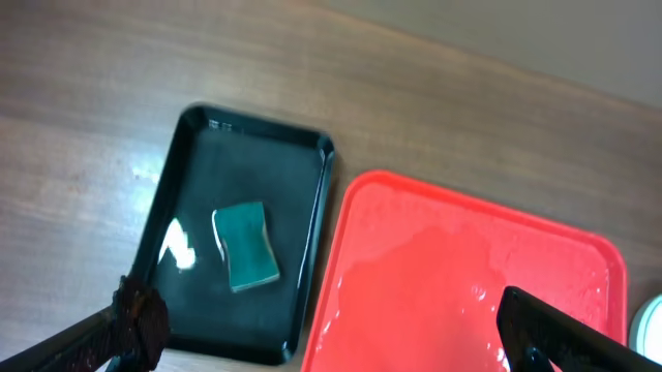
Input: From the fingertips, how far forward (along the gripper axis) is the sponge (centimeters)? Just the number.
Output: 23.2
Input: lateral delta fingertips to the bin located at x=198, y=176
Report lengths in centimeters. Just the number. Use signs: + is left.
Output: 16.4
Input: Tell me the sideways distance I'd have to cover to line up with the sponge. Report lengths in centimeters. Just the number. Use signs: + is left.
Output: 9.4
Input: In the approach direction, what's the distance between the fingertips and the bin (centimeters)? Just the number.
Output: 30.3
